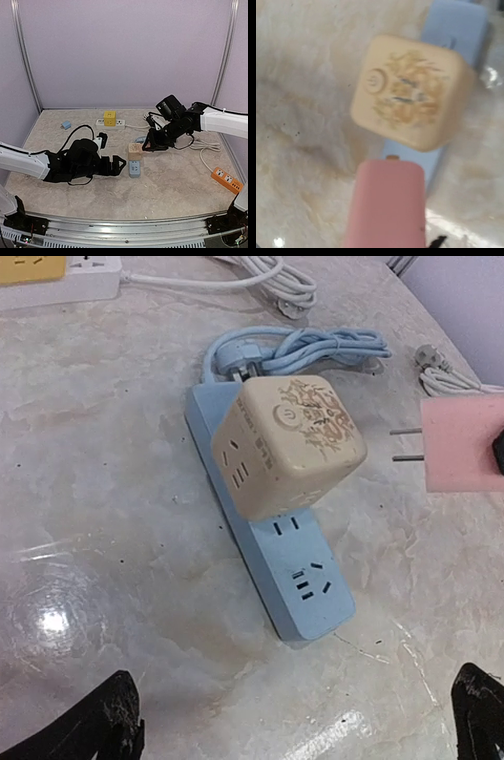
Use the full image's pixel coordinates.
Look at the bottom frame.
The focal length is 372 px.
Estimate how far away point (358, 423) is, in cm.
33.1
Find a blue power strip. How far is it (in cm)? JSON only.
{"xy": [305, 587], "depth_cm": 20.3}
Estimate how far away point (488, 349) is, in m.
0.587
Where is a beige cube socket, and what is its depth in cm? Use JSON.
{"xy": [289, 445], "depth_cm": 16.2}
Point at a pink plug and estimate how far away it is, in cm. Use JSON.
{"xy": [463, 445], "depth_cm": 13.6}
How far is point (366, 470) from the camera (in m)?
0.309
